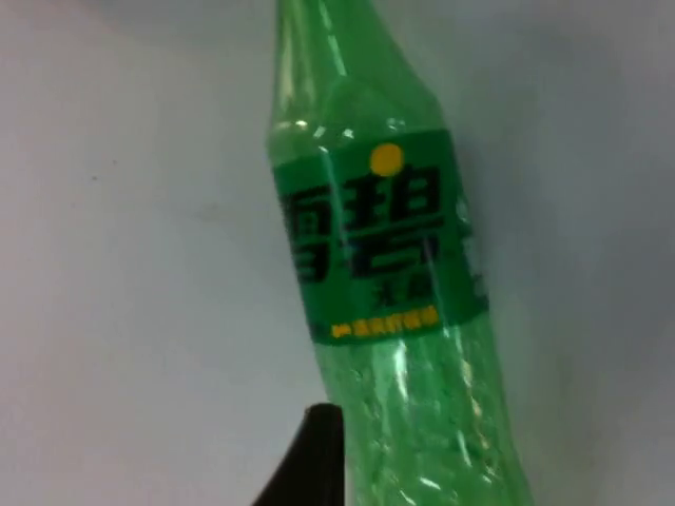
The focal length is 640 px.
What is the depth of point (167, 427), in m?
0.27
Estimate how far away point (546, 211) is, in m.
0.25
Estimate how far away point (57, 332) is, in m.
0.27
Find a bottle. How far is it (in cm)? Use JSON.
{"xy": [360, 144], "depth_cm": 19.9}
